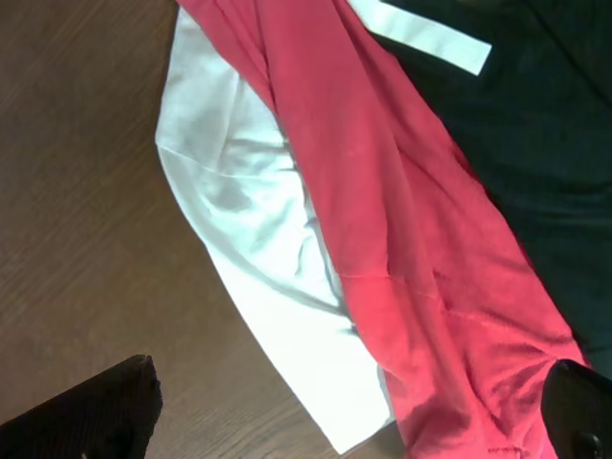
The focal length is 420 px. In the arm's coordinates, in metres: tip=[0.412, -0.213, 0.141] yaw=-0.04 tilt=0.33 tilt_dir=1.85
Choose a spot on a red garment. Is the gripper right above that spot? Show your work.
Red garment: at (392, 230)
Going straight down, the gripper lands at: (376, 265)
Gap right in the image ≈ 0.007 m
Gap up in the image ≈ 0.019 m
Image right, in the arm's axes = (cos(yaw), sin(yaw)) = (cos(-0.04), sin(-0.04)) = (0.999, -0.040)
Image up, in the arm's axes = (-sin(yaw), cos(yaw)) = (0.040, 0.999)
Move = gap right × image right + gap up × image up = 0.007 × (0.999, -0.040) + 0.019 × (0.040, 0.999) = (0.008, 0.019) m
New position = tip + move = (0.412, -0.213) + (0.008, 0.019) = (0.420, -0.194) m
Distance to move = √(0.008² + 0.019²) = 0.021 m
Lined up (within 0.02 m)? 0.021 ≥ 0.02, so no
